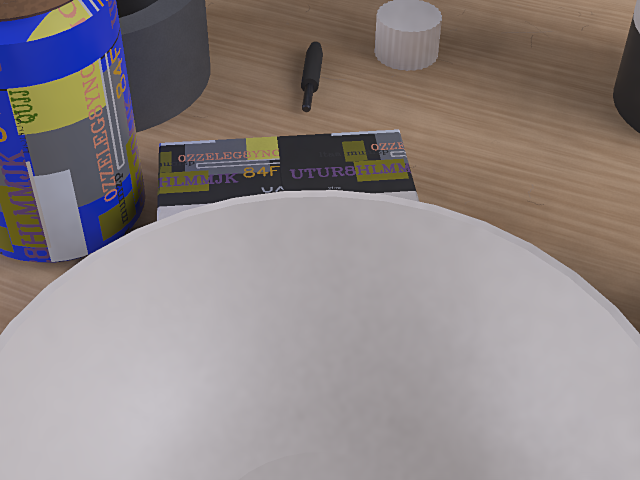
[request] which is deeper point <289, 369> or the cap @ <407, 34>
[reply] Of the pair point <289, 369> and the cap @ <407, 34>, the one farther out is the cap @ <407, 34>.
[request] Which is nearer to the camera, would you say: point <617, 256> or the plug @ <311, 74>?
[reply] Of point <617, 256> and the plug @ <311, 74>, the camera is closer to point <617, 256>.
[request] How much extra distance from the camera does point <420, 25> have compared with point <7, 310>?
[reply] Along the optical axis, point <420, 25> is offset behind point <7, 310> by 10.3 centimeters.
